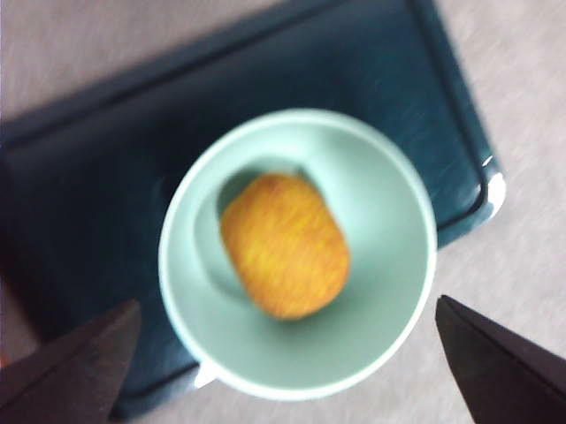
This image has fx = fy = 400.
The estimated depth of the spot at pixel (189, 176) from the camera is 17 cm.
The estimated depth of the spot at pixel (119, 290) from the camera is 21 cm.
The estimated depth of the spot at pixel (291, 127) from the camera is 18 cm.
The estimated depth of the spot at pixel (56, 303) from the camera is 20 cm.
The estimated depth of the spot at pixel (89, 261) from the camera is 21 cm.
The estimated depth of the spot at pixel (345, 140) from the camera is 19 cm.
